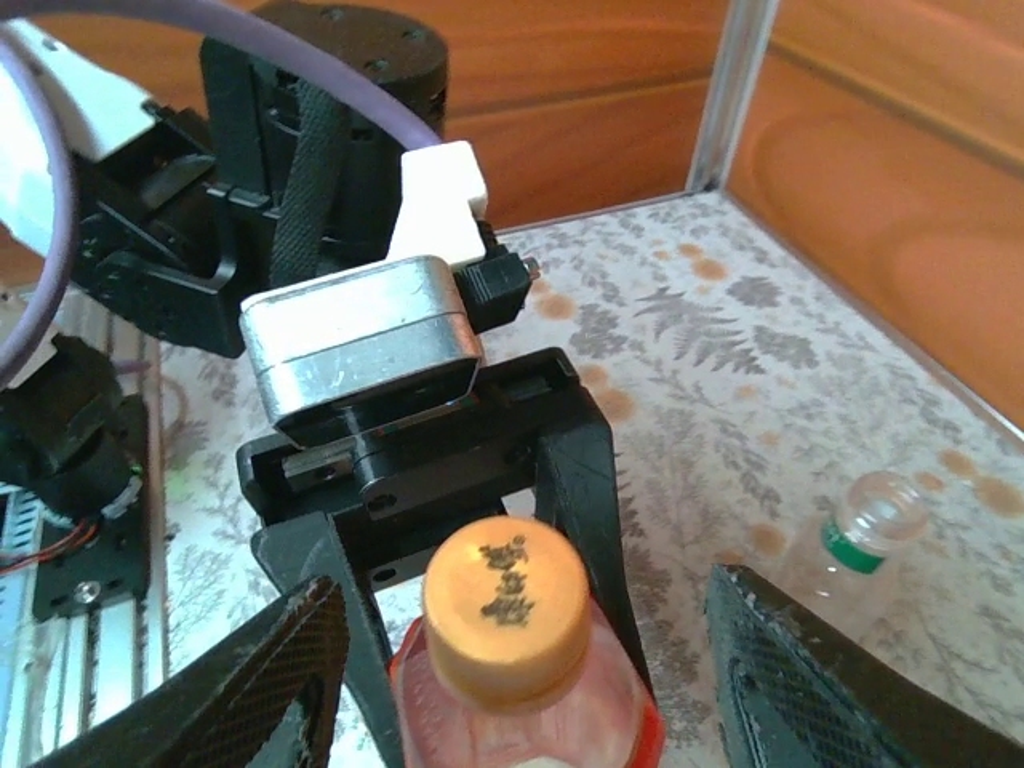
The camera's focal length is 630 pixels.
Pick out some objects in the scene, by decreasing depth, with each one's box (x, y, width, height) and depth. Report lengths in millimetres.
1. clear plastic bottle: [776, 472, 154, 168]; 344 mm
2. clear plastic bottle: [392, 515, 272, 253]; 99 mm

